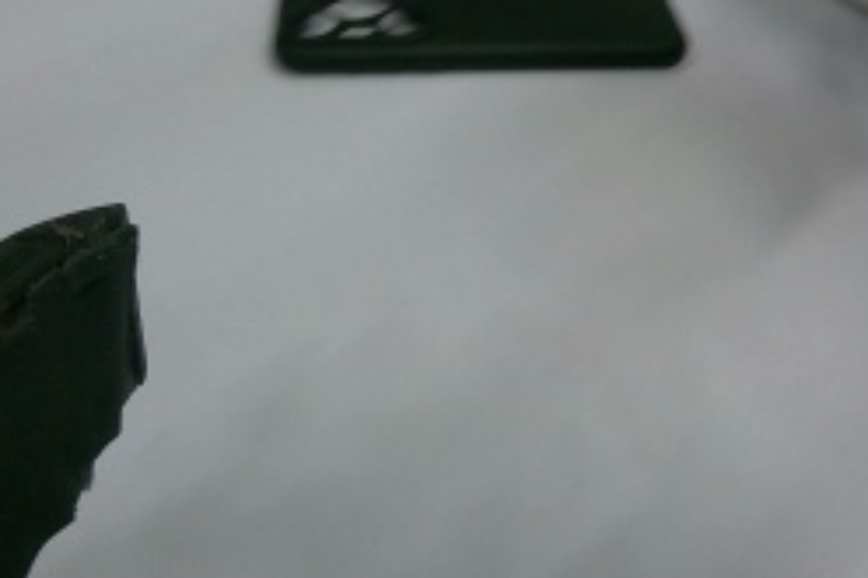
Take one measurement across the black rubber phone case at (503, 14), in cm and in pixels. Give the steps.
Actual size ~ 16.0 cm
Opposite edges: (281, 14), (673, 14)
Apparent size = 673 - 281 = 392 px
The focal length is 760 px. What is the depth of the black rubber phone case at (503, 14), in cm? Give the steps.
Distance = focal length * actual size / apparent size = 760 * 16.0 / 392 = 31.0 cm
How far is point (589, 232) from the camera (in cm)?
24.3
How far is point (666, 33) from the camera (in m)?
0.303
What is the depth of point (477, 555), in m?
0.175
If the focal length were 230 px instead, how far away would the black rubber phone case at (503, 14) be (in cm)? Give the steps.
Distance = focal length * actual size / apparent size = 230 * 16.0 / 392 = 9.4 cm
